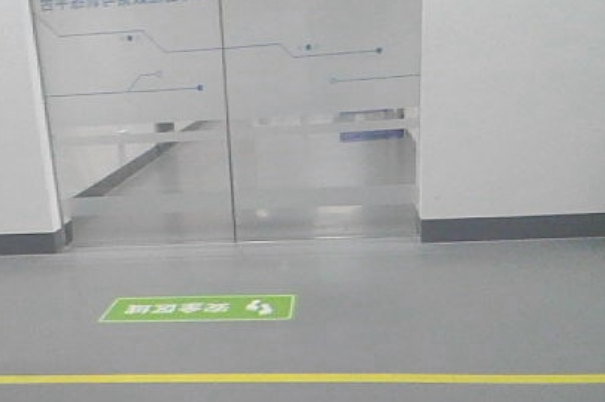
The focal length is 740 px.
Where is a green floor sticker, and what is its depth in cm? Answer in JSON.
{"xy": [242, 307], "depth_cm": 275.6}
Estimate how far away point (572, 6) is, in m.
3.101
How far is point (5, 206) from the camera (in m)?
3.559
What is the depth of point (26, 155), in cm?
348.0
